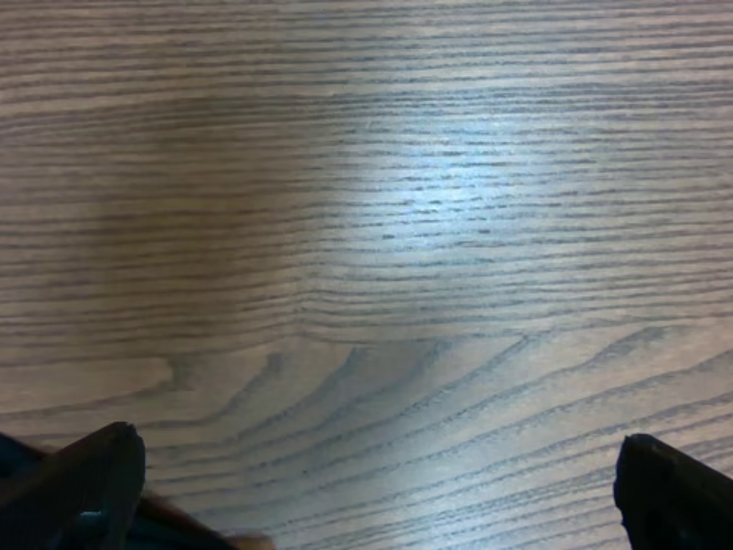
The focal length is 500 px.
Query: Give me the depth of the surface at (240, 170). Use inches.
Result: Around 6.8 inches
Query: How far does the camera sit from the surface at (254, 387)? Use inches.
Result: Around 7.3 inches
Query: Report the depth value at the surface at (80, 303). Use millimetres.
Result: Around 178 millimetres
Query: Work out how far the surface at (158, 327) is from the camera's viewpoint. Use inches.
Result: Around 7.1 inches
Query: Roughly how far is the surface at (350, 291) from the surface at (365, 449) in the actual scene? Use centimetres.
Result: Around 6.2 centimetres
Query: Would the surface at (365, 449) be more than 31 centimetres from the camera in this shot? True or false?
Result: False
